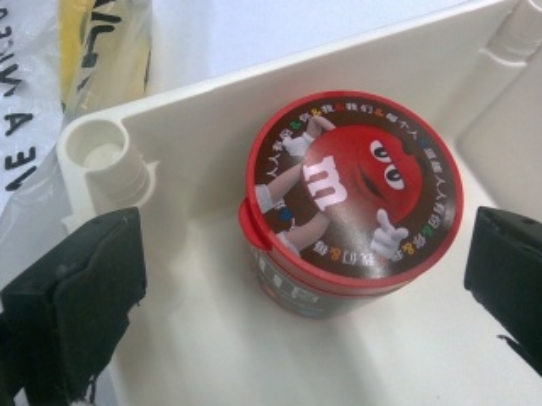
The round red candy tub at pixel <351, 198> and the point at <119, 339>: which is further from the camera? The round red candy tub at pixel <351, 198>, by depth.
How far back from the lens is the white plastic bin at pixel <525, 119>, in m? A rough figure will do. Close to 0.17 meters.
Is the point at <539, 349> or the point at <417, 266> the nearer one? The point at <539, 349> is closest.
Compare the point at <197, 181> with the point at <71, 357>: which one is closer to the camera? The point at <71, 357> is closer.
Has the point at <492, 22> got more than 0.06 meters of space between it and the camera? yes
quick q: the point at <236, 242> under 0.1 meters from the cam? no
